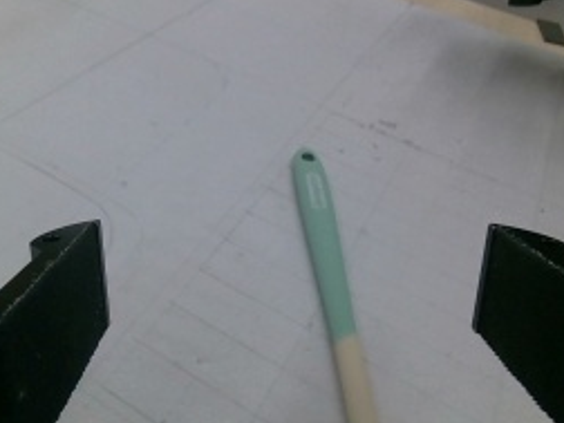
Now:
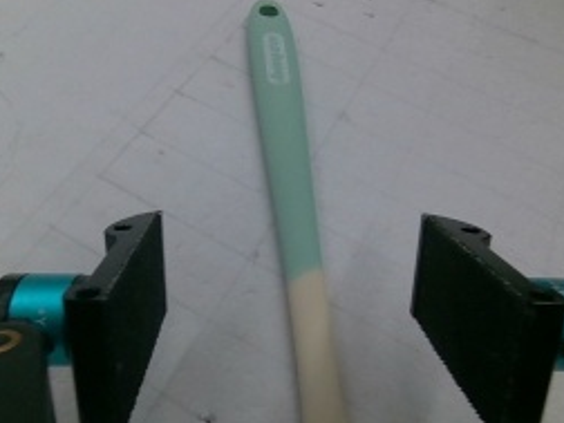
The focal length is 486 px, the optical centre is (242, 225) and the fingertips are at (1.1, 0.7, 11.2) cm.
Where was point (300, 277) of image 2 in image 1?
[342, 340]
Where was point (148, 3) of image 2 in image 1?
[221, 148]
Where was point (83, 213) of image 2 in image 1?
[192, 294]
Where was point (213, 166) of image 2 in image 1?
[277, 264]
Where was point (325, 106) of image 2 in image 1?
[351, 224]
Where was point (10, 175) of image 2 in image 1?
[139, 267]
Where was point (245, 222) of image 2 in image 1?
[301, 303]
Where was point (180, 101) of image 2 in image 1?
[250, 219]
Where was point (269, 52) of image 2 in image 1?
[311, 186]
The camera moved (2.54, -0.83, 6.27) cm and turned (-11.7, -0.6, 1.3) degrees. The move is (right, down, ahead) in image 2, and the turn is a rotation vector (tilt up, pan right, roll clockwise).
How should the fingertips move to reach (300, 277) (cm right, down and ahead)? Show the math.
Match in image 1: (342, 340)
Lens distortion: small
With the camera's turn undone = (342, 340) rotated by (11.7, 0.6, -1.3) degrees = (346, 237)
Shift in x = 346 - 300 = 46 px
Pixels from centre = 346 - 242 = 104 px
Depth = (focal length * move right - pixels from centre * move ahead) / shift = (486 * 2.54 - 104 * 6.27) / 46 = (1234.44 - 652.08) / 46 = 582.36 / 46 = 12.7 cm
Right of the camera = (x - centre x) * depth / focal length = (300 - 242) * 12.7 / 486 = 1.5 cm
Down from the camera = (y - centre y) * depth / focal length = (277 - 225) * 12.7 / 486 = 1.4 cm
Offset = (right, down, depth) - fingertips = (1.5, 1.4, 12.7) - (1.1, 0.7, 11.2) = (0.4, 0.7, 1.5) cm
Between the fingers? maybe
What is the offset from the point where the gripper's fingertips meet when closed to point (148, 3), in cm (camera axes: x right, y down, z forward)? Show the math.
Match in image 1: (221, 148)
Lens distortion: small
With the camera's turn undone = (221, 148) rotated by (11.7, 0.6, -1.3) degrees = (222, 42)
Shift in x = 222 - 148 = 74 px
Pixels from centre = 222 - 242 = -20 px
Depth = (focal length * move right - pixels from centre * move ahead) / shift = (486 * 2.54 - (-20) * 6.27) / 74 = (1234.44 - (-125.4)) / 74 = 1359.84 / 74 = 18.4 cm
Right of the camera = (x - centre x) * depth / focal length = (148 - 242) * 18.4 / 486 = -3.6 cm
Down from the camera = (y - centre y) * depth / focal length = (3 - 225) * 18.4 / 486 = -8.4 cm
Offset = (right, down, depth) - fingertips = (-3.6, -8.4, 18.4) - (1.1, 0.7, 11.2) = (-4.7, -9.1, 7.2) cm
Between the fingers? no
